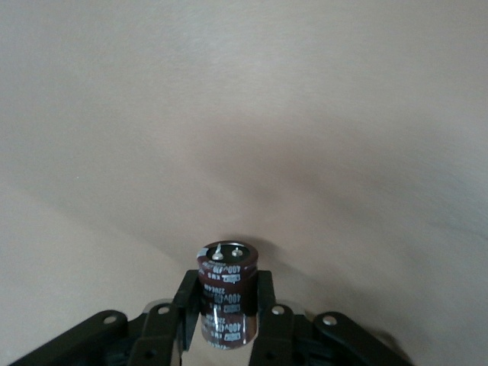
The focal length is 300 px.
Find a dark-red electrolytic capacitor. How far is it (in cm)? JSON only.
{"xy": [226, 304], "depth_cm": 13.8}
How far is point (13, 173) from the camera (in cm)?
19.6
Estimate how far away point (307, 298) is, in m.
0.176
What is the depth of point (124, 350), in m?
0.105
